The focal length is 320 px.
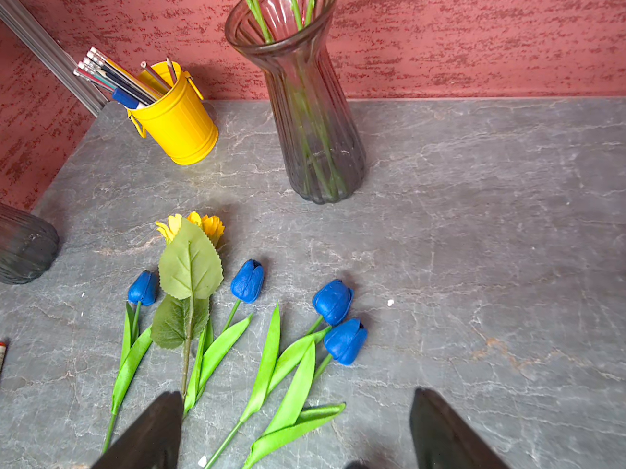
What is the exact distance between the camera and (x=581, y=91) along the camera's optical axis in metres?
0.427

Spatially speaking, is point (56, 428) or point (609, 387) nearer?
point (609, 387)

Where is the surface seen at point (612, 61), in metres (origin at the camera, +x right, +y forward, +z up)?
(0.342, 0.390, 0.185)

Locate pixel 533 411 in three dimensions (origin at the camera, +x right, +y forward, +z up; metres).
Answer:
(0.181, 0.284, -0.137)

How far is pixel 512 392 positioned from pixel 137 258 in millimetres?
466

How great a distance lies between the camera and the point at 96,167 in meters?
0.579

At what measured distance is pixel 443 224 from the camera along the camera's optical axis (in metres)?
0.375

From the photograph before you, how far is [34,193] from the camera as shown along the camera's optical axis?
0.624m

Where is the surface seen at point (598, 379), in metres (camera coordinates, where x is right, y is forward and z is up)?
(0.233, 0.285, -0.111)

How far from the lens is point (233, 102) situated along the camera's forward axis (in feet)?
1.858

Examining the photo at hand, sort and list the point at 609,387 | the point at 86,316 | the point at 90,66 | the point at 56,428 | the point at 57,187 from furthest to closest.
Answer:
the point at 57,187 → the point at 86,316 → the point at 90,66 → the point at 56,428 → the point at 609,387

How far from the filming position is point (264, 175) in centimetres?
47.2

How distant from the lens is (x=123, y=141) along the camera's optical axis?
1.953 ft

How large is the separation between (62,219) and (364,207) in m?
0.515

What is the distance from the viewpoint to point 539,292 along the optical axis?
0.324m

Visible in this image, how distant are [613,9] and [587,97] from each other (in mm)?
88

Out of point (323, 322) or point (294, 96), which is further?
point (323, 322)

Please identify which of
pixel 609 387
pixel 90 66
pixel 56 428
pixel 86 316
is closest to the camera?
pixel 609 387

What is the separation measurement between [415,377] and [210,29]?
52.3 centimetres

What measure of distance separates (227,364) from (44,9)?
66.6 centimetres

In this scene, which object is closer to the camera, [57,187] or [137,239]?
[137,239]

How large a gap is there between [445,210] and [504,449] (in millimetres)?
217

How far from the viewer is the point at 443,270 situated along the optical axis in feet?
1.156
